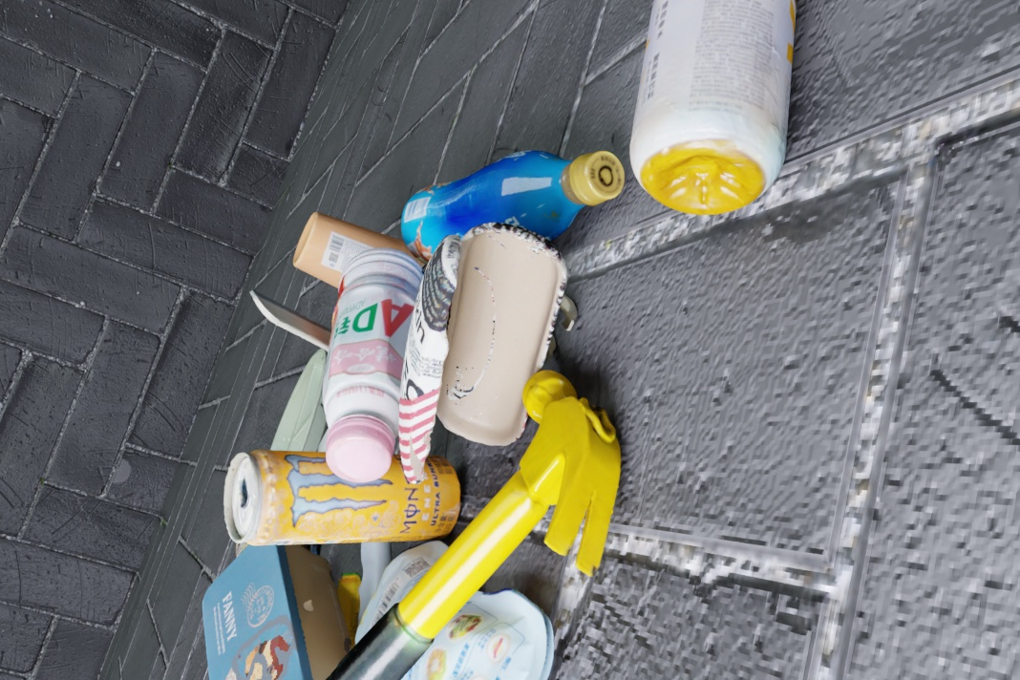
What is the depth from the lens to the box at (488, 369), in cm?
49.0
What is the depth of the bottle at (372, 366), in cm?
59.6
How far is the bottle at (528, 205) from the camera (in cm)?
61.3
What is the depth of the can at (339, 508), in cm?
56.6
